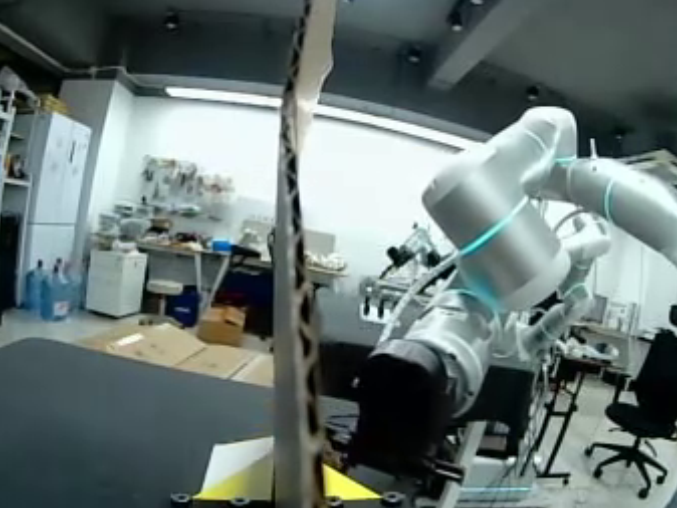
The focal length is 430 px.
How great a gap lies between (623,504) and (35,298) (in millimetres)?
4658

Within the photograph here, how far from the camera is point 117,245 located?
146.02 inches

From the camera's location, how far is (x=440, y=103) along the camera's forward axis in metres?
4.63

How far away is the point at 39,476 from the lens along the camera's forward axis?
292mm

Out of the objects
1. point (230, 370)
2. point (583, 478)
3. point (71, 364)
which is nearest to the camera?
point (71, 364)

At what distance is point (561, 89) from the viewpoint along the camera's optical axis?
4.32 m

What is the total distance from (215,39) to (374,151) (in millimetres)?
2353

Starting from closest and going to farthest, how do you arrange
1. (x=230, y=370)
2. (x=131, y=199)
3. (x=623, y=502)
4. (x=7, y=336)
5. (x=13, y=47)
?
(x=230, y=370), (x=623, y=502), (x=7, y=336), (x=13, y=47), (x=131, y=199)

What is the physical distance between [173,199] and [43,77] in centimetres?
240.0

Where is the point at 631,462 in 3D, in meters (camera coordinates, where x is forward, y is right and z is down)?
(2.261, 2.199, 1.396)

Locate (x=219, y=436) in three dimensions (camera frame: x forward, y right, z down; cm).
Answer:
(49.0, -14.9, 23.2)

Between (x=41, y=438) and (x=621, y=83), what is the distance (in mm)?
5145

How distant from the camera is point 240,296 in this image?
429.7 centimetres

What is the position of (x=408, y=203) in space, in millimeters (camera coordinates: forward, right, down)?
(5181, 870, -627)

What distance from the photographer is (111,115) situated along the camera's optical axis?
428.2 cm

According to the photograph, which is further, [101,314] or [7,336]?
[101,314]

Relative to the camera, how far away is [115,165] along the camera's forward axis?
4.59m

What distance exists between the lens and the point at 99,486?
315mm

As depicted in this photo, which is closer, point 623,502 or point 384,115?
point 623,502

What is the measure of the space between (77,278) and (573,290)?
12.530ft

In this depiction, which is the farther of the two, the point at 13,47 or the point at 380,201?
the point at 380,201

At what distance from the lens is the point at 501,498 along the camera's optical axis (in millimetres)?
1530

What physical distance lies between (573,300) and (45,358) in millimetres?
1738
